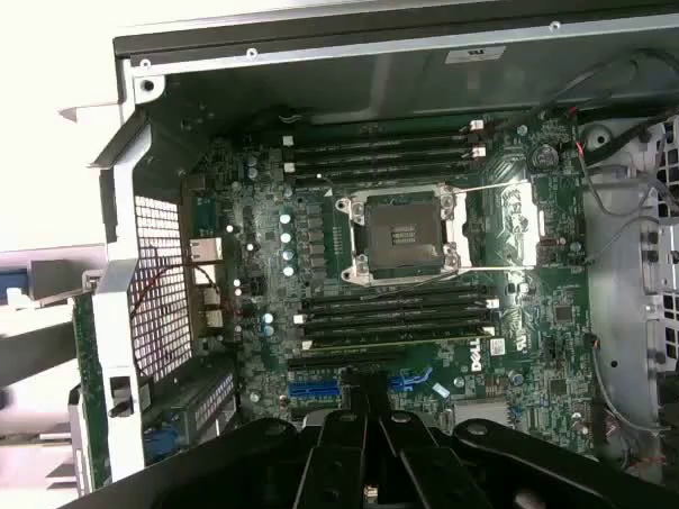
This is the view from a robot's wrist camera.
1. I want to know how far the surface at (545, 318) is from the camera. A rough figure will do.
14 in
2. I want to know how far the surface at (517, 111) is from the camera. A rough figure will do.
13 in
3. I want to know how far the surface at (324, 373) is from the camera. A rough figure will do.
14 in
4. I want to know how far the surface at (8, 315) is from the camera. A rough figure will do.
15 in
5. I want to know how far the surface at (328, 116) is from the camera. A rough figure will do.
13 in
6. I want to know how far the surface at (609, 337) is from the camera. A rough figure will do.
14 in
